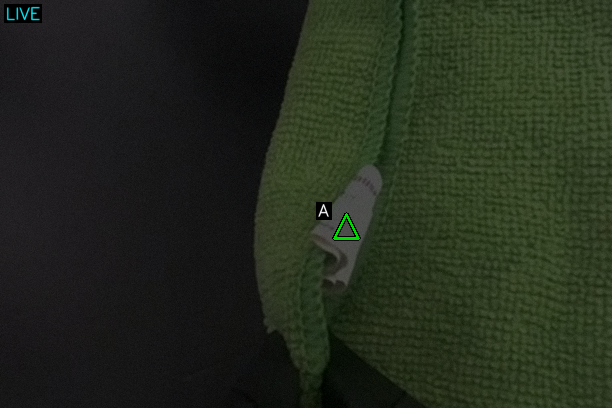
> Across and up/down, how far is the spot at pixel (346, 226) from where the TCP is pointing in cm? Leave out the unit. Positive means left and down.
[-0.6, -3.0]
